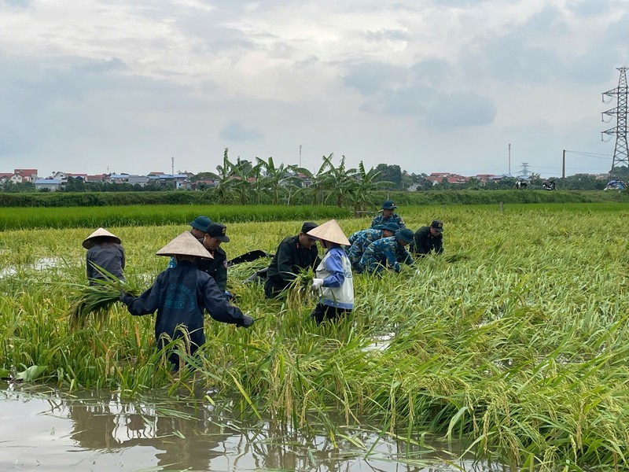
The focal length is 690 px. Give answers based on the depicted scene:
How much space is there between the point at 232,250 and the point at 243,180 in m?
18.9

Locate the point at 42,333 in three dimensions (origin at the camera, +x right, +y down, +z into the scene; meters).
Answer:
(-1.97, 0.70, 5.00)

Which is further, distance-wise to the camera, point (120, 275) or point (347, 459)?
point (120, 275)

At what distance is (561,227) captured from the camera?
51.5ft

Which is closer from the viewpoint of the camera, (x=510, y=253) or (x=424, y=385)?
(x=424, y=385)

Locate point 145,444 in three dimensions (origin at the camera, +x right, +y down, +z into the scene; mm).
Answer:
(-887, 1098, 3643)

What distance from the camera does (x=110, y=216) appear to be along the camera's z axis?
1970cm

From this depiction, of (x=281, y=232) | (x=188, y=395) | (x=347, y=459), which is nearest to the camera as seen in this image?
(x=347, y=459)

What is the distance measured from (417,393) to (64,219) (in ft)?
54.8

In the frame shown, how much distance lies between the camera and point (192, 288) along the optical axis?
14.8 feet

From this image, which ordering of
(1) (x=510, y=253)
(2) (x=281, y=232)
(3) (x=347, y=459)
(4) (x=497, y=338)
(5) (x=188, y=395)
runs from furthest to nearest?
(2) (x=281, y=232) > (1) (x=510, y=253) > (4) (x=497, y=338) > (5) (x=188, y=395) > (3) (x=347, y=459)

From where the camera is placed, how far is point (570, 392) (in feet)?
12.3

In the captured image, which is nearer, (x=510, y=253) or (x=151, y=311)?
(x=151, y=311)

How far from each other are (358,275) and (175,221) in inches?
528

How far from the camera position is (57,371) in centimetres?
455

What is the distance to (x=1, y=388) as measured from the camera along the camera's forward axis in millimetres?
4477

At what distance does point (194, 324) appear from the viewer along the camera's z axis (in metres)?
4.57

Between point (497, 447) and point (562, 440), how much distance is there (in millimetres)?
314

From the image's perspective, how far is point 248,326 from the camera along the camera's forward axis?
4613mm

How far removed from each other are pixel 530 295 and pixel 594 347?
6.54 feet

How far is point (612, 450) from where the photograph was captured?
3268 millimetres

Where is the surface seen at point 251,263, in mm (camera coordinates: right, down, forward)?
(-778, 338, 8617)

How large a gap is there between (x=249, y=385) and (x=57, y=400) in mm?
1189
